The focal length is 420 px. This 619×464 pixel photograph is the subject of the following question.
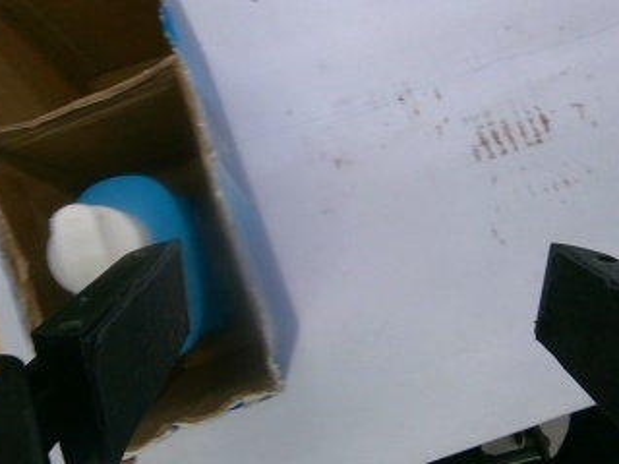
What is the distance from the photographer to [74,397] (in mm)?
62

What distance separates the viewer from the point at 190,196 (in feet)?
1.127

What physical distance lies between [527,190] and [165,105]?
290 millimetres

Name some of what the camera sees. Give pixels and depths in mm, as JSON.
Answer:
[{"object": "cardboard divider", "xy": [74, 120], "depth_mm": 196}, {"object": "blue bottle", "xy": [153, 205], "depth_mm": 184}]

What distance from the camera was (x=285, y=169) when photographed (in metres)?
0.349

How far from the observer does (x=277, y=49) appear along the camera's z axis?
1.157ft

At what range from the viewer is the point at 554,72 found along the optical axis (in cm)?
35.2

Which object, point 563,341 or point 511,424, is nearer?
point 563,341

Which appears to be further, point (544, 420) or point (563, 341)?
point (544, 420)

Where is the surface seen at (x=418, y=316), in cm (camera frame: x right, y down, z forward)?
(9.0, 6.9, 34.4)

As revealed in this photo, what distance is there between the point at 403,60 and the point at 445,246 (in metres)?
0.160

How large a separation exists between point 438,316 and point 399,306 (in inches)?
1.31

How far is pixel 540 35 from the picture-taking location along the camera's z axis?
35.4cm

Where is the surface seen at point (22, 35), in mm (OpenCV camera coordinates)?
(-175, -119, 258)

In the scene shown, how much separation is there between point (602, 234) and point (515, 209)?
78mm

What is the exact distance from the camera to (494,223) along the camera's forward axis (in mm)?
347

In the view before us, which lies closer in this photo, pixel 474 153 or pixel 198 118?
pixel 198 118

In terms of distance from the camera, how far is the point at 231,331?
1.082 feet
